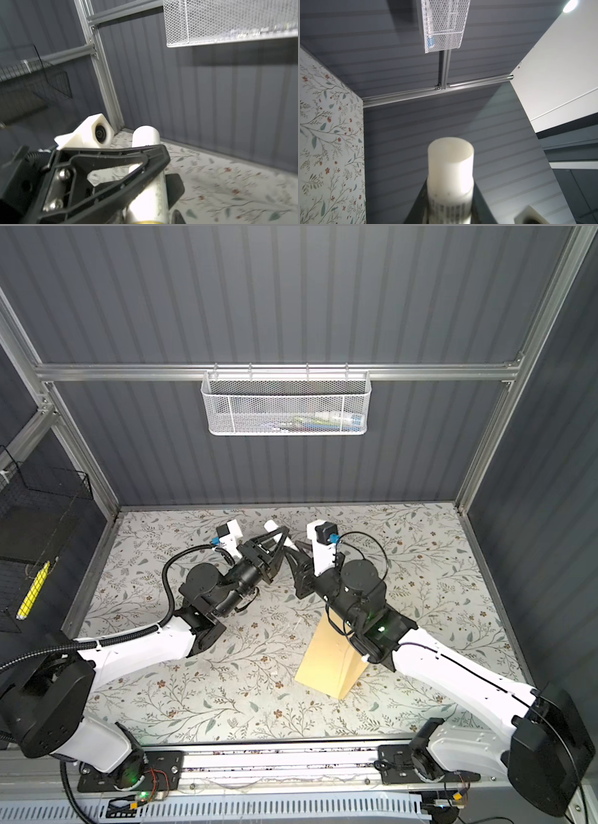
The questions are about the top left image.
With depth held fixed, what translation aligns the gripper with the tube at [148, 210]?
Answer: 0.1 cm right, 0.5 cm up
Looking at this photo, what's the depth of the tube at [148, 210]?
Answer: Roughly 9.3 cm
